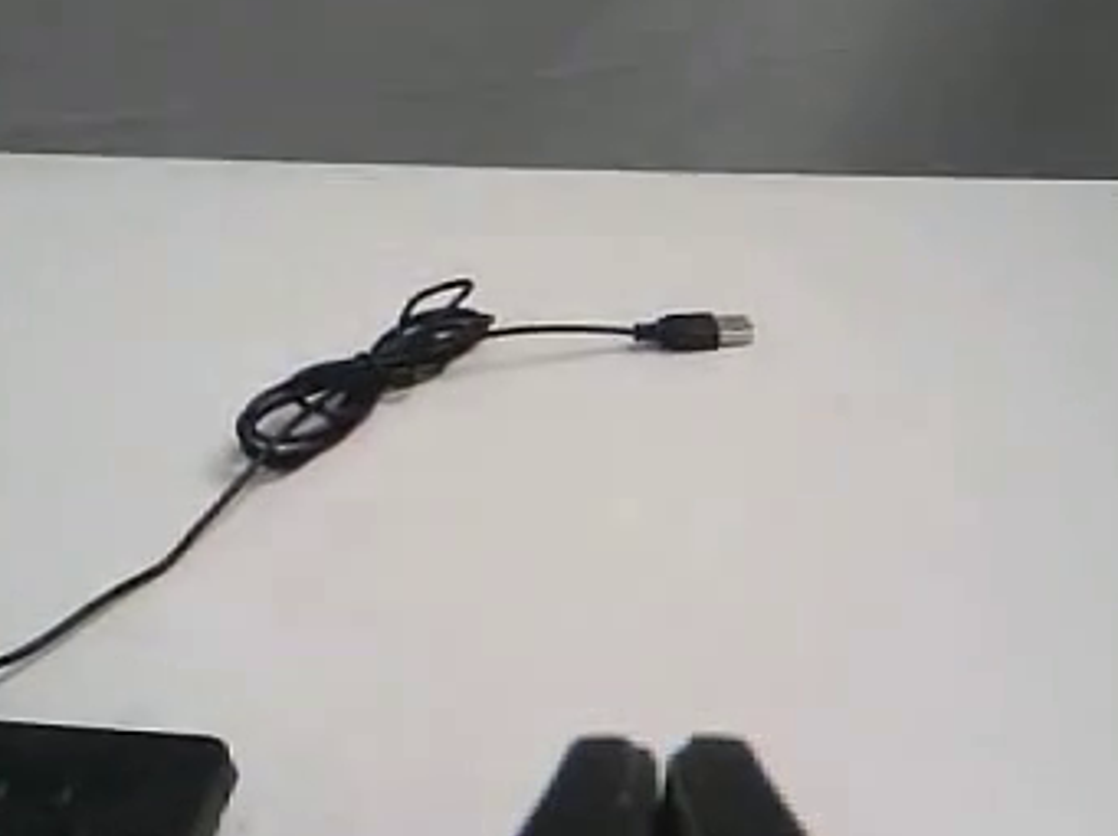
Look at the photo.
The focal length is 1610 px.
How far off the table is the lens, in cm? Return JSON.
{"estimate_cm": 25.4}
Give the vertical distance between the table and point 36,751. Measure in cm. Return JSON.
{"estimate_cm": 2.8}
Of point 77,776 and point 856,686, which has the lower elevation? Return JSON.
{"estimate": "point 856,686"}
